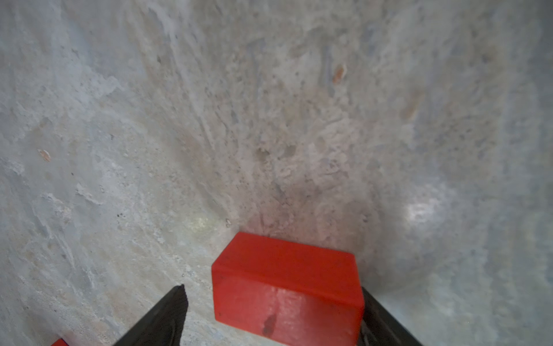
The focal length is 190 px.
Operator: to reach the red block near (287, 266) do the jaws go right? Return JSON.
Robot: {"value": true}
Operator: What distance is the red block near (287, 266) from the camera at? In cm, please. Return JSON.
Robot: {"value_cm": 8.5}
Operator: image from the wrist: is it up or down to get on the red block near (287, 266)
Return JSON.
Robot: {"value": "up"}
